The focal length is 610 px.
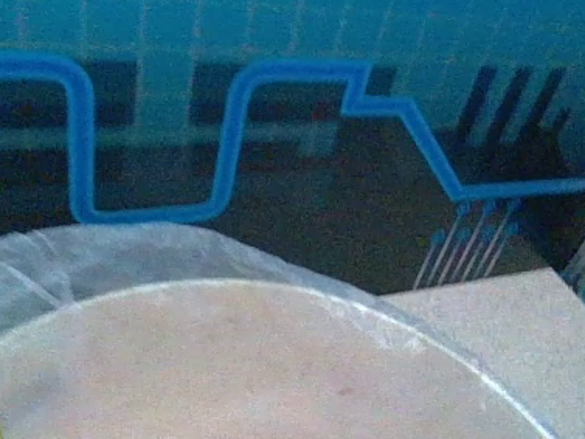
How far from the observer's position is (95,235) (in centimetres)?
23.4

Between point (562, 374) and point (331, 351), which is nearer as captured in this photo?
point (331, 351)

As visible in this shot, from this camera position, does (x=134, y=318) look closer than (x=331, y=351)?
Yes

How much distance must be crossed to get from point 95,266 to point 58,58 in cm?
21.6

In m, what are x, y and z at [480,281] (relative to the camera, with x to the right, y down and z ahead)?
(0.241, 0.080, 0.774)

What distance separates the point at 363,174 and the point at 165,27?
24.2 centimetres

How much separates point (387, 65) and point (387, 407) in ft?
1.020

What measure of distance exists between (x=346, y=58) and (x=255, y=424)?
294 mm

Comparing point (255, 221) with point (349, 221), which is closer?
point (255, 221)

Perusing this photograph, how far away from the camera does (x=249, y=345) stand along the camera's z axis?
0.924 feet

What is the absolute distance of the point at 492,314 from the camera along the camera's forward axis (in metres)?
0.729

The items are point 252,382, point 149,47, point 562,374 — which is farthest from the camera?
point 562,374

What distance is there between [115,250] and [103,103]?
22.1 centimetres

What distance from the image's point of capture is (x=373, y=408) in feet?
0.923

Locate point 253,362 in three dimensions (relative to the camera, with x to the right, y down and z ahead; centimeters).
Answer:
(-1.8, 6.8, 28.8)

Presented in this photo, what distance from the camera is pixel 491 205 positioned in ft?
2.235

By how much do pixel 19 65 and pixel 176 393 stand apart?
23.8cm

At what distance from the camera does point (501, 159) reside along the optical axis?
63.4 cm

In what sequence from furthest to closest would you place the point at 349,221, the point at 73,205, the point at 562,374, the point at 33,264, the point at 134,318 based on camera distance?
the point at 562,374
the point at 349,221
the point at 73,205
the point at 134,318
the point at 33,264

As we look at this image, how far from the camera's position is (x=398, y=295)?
72.1 cm

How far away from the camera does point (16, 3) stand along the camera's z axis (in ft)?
1.191

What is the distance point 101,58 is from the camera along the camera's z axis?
0.405m

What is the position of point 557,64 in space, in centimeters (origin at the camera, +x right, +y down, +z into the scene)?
(25.2, -14.7, 57.2)
